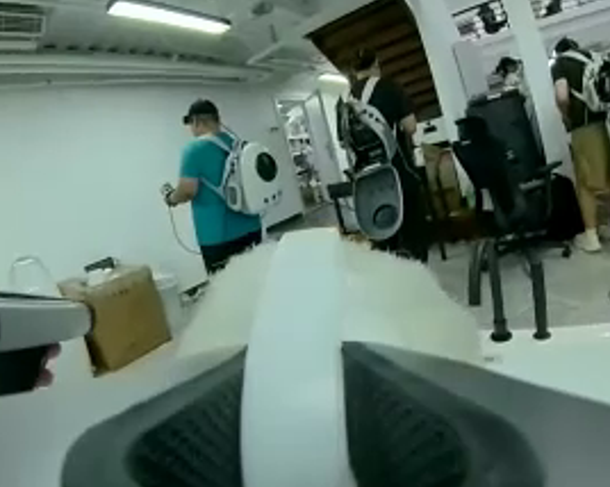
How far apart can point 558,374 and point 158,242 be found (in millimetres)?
3509

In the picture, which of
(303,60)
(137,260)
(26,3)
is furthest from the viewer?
(303,60)

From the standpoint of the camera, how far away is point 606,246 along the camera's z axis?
1.987 metres

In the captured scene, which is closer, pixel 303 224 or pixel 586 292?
pixel 586 292

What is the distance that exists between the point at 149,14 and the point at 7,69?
1235 mm

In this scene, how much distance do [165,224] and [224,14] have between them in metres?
2.276

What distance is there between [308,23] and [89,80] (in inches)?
92.17

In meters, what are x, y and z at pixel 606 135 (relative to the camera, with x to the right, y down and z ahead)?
(1.967, -0.617, 1.721)

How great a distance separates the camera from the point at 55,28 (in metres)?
2.225

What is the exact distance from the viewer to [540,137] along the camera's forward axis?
2.702m

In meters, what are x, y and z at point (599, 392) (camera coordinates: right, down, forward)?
(0.634, 0.357, 0.608)

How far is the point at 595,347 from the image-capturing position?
0.613 metres

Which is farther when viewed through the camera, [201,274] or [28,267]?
[201,274]

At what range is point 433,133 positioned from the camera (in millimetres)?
3785

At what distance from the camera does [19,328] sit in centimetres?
19.0

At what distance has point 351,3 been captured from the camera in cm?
289.0

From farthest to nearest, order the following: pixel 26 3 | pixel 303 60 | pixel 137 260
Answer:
pixel 303 60 > pixel 137 260 > pixel 26 3

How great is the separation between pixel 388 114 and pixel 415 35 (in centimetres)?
255.6

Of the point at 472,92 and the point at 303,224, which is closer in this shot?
the point at 472,92

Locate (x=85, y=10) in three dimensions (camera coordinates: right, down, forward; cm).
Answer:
(-171.7, -170.0, 198.7)

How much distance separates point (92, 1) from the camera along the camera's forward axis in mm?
1998

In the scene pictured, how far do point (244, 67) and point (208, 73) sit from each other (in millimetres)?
616

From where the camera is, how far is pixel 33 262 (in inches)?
92.13
